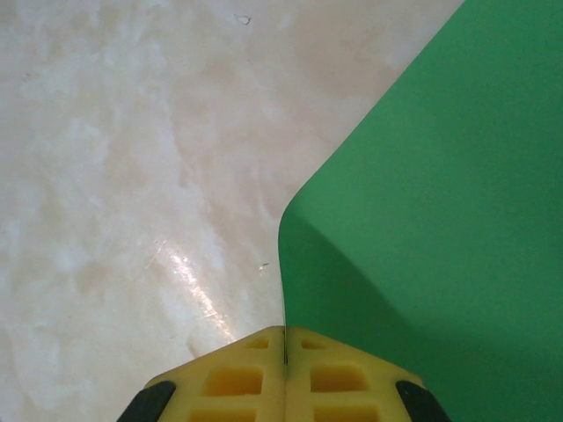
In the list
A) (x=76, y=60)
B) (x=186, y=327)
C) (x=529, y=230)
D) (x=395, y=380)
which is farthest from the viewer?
(x=76, y=60)

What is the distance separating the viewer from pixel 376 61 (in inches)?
4.60

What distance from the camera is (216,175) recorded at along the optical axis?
0.126m

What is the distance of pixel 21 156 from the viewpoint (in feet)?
0.500

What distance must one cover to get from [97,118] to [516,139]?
6.07 inches

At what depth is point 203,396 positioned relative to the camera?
0.061 metres

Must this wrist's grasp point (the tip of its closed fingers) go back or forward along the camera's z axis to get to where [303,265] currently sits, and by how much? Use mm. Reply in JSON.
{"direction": "forward", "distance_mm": 18}

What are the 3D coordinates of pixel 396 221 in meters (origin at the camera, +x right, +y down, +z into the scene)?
(0.035, 0.002, 0.105)

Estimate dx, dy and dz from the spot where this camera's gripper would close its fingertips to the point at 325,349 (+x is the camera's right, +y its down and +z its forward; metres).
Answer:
(0.009, -0.005, -0.017)

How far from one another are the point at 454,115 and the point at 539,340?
68 mm

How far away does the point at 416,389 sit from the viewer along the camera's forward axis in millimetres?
61

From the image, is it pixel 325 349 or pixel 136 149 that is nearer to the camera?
pixel 325 349

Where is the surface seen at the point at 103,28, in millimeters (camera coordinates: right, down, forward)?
(-79, -82, 151)

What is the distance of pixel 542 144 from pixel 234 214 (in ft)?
0.317

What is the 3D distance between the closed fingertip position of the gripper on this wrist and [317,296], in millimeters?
21

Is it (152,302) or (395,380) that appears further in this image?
(152,302)

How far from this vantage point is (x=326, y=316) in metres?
0.106

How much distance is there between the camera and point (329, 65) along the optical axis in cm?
12.1

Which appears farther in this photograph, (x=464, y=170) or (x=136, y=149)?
(x=136, y=149)

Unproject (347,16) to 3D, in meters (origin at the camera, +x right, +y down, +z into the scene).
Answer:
(0.024, -0.071, 0.122)

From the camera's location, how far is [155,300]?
0.125 meters

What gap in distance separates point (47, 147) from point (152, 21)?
71 millimetres

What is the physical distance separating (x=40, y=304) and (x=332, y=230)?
12.1cm

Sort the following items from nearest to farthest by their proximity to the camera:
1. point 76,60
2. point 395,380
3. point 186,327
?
point 395,380, point 186,327, point 76,60

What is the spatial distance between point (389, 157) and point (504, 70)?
4.3 centimetres

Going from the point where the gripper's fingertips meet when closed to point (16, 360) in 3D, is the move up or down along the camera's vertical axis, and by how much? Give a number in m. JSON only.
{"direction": "down", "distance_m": 0.023}

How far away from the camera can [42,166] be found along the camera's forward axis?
14.8 cm
